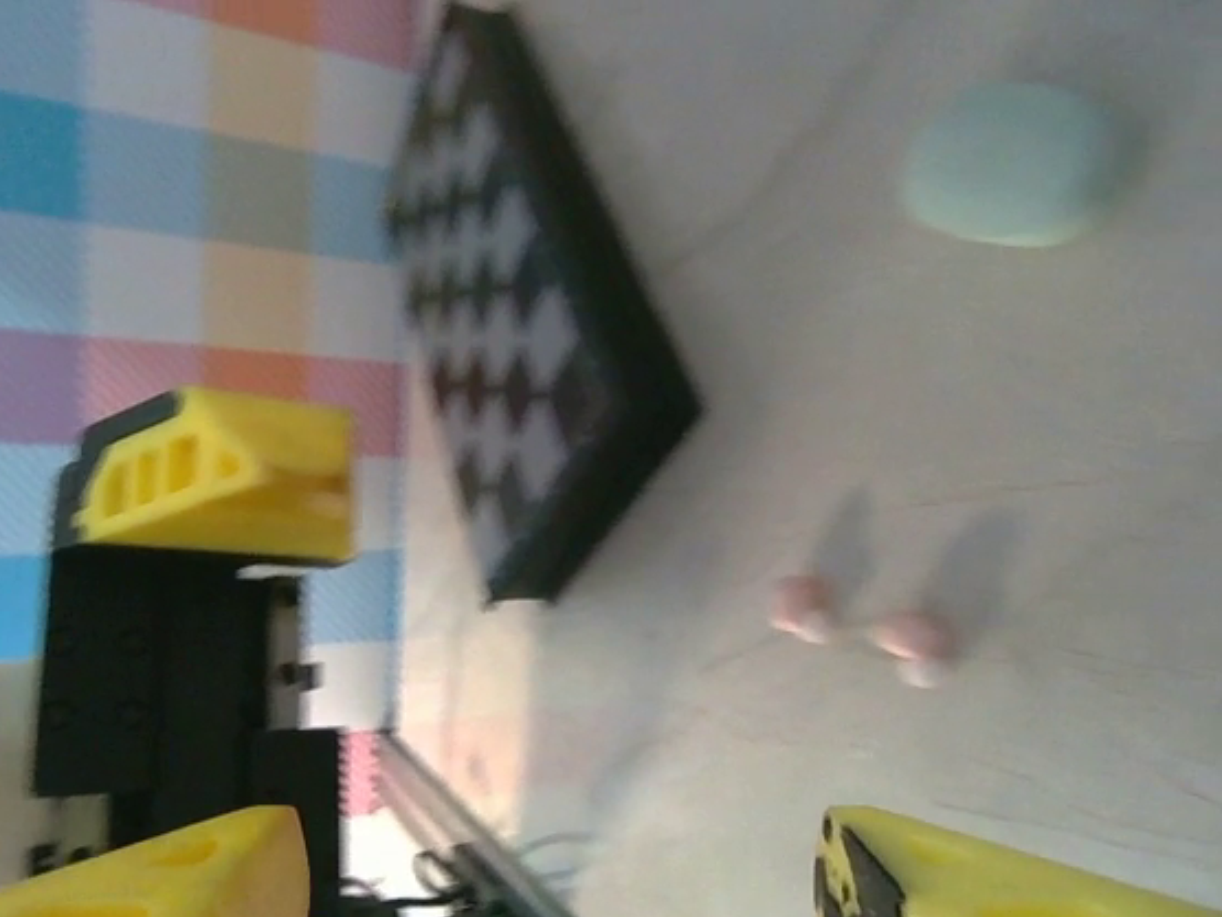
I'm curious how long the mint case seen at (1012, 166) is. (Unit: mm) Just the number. 59
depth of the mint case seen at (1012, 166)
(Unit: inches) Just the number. 9.2
